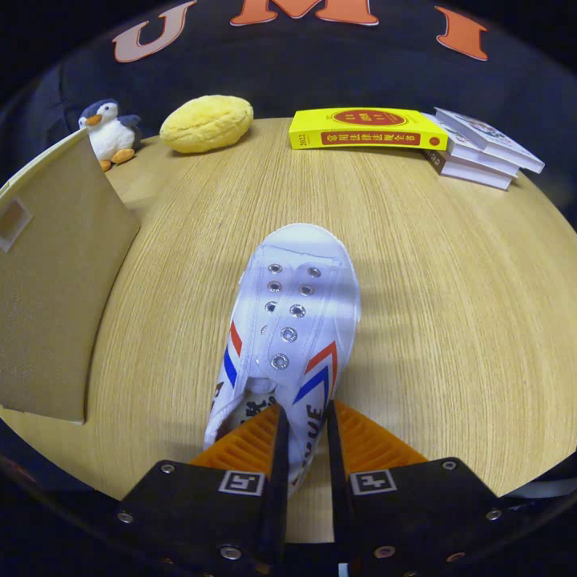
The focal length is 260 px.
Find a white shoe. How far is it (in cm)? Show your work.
Location: (295, 320)
Opposite edges: (226, 340), (342, 371)
Apparent size = sqrt((342 - 226)^2 + (371 - 340)^2) = 120 px
Physical size: about 6.7 cm
Depth = focal length * physical size / apparent size = 260 * 6.7 / 120 = 14.5 cm
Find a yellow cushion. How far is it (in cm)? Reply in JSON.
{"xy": [207, 123], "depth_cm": 29.8}
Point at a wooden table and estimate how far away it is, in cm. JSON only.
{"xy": [467, 305], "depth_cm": 21.4}
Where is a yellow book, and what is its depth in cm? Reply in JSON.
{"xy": [366, 130], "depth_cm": 31.0}
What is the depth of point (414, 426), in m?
0.162
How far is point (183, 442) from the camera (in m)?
0.151
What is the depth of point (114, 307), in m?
0.208
